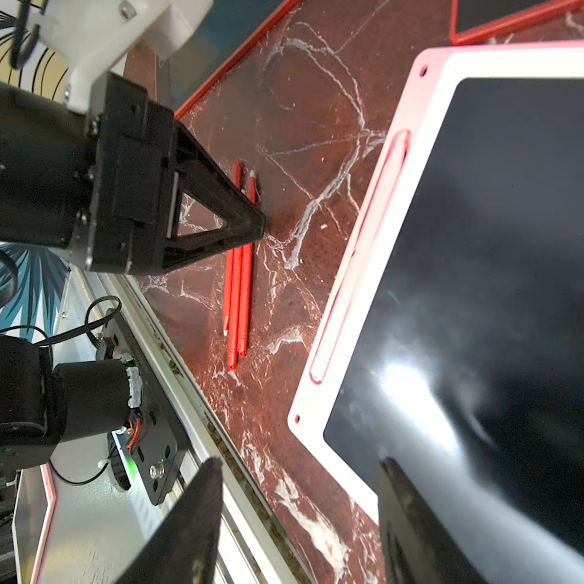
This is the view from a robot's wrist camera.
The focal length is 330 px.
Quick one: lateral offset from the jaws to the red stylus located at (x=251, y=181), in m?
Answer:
left 0.033
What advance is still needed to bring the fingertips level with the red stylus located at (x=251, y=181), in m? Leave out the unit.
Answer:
0.169
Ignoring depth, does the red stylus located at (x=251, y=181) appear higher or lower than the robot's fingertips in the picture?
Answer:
higher
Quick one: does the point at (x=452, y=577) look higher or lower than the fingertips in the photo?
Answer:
lower
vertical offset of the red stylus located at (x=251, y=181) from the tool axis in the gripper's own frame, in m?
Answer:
up 0.048
